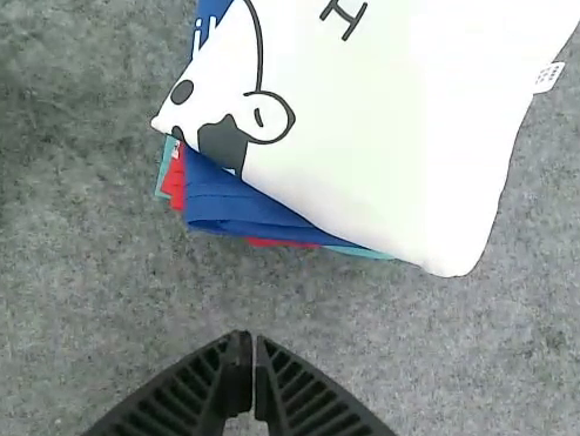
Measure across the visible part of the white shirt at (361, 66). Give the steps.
Real span ≈ 13.0 cm
Opposite edges: (229, 11), (516, 131)
Span in the image = sqrt((516 - 229)^2 + (131 - 11)^2) = 311 px
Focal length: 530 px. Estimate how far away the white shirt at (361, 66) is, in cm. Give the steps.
Depth = focal length * real span / span in the image = 530 * 13.0 / 311 = 22.2 cm
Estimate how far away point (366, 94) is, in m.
0.226
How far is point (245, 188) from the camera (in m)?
0.220
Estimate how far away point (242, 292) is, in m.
0.282
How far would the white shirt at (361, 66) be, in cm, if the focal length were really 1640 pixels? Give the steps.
Depth = focal length * real span / span in the image = 1640 * 13.0 / 311 = 68.6 cm
